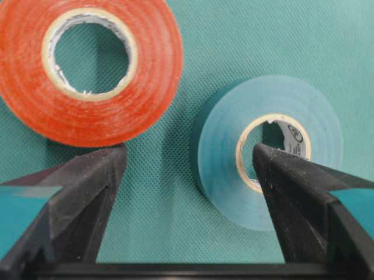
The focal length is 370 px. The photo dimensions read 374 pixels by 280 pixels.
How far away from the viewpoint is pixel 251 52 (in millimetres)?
179

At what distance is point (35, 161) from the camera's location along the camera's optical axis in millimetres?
164

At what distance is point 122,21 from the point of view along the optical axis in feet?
0.49

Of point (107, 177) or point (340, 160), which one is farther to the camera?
point (340, 160)

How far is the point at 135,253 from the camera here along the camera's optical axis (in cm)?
17.7

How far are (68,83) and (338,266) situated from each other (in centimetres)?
12.7

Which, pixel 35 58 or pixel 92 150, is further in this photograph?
pixel 92 150

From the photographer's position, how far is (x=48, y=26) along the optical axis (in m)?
0.14

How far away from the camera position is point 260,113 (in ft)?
0.54

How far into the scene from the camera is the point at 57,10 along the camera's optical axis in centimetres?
14.3

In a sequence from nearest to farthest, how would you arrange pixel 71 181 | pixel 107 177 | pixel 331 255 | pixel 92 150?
1. pixel 331 255
2. pixel 71 181
3. pixel 107 177
4. pixel 92 150

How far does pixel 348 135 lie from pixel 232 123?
0.07 meters

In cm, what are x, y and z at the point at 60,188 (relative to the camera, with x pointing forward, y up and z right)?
(10.5, -1.5, -3.4)

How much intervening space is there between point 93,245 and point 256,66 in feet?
0.36

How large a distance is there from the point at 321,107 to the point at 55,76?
117 mm

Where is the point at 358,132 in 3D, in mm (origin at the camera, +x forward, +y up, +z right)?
(196, 3, 94)

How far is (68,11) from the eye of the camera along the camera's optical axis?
5.69 inches

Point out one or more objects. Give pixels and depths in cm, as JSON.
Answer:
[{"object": "orange tape roll", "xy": [88, 119], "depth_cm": 15.0}, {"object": "teal tape roll", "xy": [219, 152], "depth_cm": 16.3}]
